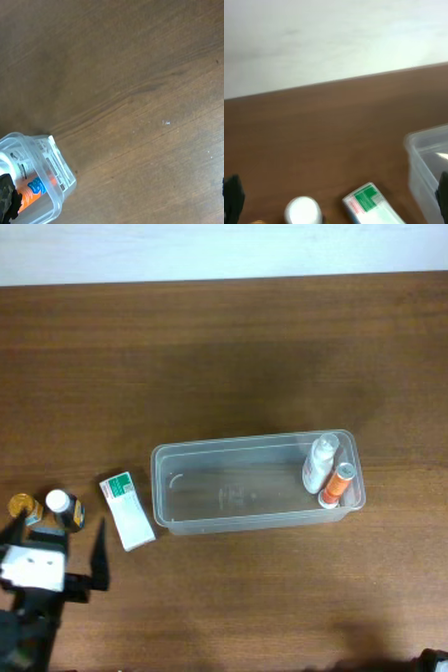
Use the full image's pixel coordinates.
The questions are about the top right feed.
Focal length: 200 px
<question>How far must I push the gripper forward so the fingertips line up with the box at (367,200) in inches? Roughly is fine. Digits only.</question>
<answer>5</answer>
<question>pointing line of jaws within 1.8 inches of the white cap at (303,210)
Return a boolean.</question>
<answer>False</answer>
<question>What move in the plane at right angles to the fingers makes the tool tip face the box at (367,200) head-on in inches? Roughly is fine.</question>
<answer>right: 1; down: 7</answer>
